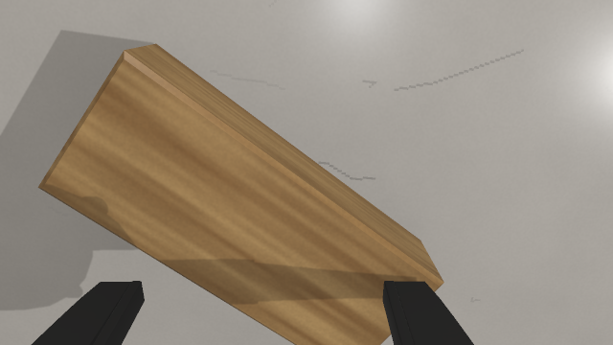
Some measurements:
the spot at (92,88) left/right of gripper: left
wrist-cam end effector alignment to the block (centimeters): 0.6 to the left, then 2.2 up
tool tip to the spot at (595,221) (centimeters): 9.8
